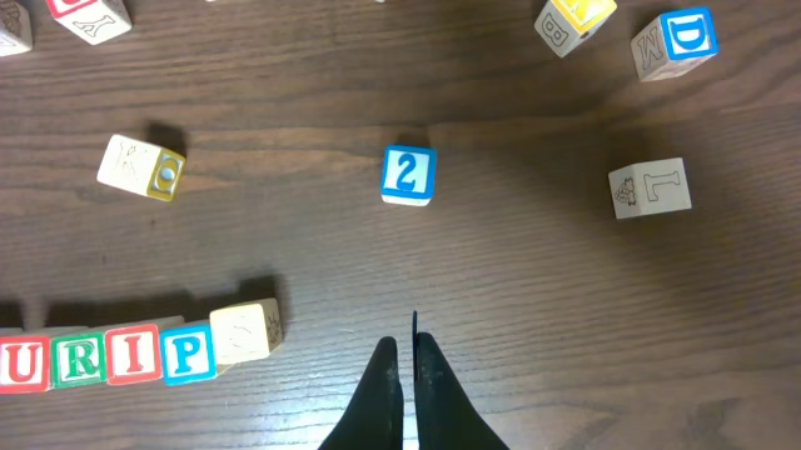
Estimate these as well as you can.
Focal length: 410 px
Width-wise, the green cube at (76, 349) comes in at 2.8 centimetres.
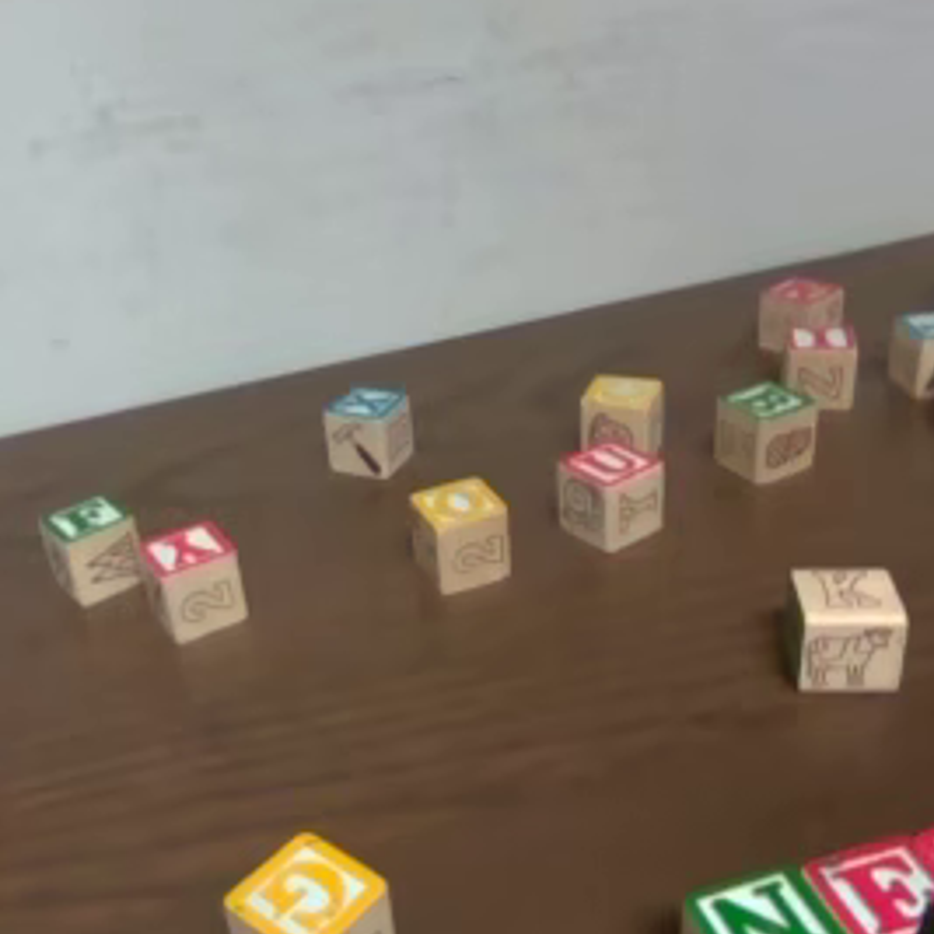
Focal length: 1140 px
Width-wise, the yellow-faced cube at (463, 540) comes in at 3.6 centimetres.
